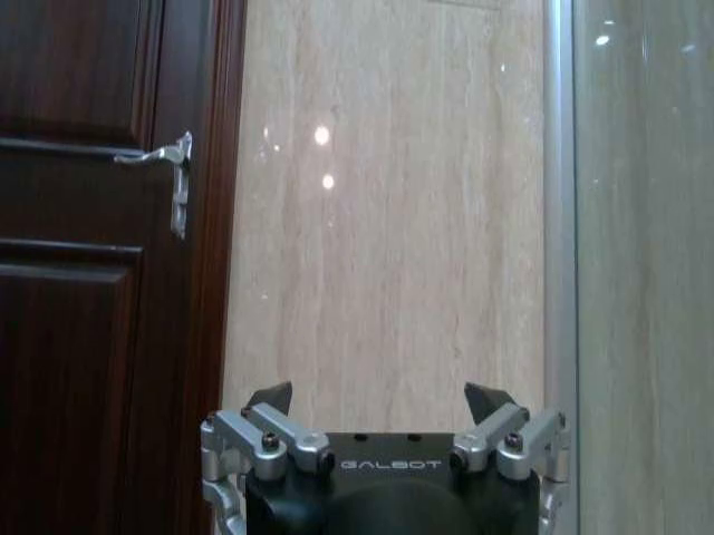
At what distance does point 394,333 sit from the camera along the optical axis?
0.56 metres

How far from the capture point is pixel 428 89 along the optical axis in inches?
23.61

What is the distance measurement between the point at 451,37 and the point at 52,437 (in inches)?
33.36

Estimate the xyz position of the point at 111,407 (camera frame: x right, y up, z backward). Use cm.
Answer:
(-43.7, -17.3, -61.4)

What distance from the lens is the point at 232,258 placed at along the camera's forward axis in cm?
55.3

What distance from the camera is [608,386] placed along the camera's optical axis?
572 mm

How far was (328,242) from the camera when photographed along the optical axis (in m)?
0.57

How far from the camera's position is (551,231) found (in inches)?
22.95

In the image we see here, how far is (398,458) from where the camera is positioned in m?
0.13

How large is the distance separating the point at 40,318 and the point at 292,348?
0.46 m

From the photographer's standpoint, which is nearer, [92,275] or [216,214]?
[216,214]

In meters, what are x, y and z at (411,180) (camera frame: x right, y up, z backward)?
(0.077, 0.115, -0.585)

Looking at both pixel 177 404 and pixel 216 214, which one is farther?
pixel 177 404

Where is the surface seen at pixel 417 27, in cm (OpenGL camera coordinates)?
(9.1, 31.3, -60.7)

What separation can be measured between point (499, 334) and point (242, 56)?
1.717ft

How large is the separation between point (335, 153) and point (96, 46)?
0.49 metres

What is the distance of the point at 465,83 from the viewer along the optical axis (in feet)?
1.99

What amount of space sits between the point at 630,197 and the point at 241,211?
64.2 cm

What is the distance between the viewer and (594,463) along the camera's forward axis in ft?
1.83

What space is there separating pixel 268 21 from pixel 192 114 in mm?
197
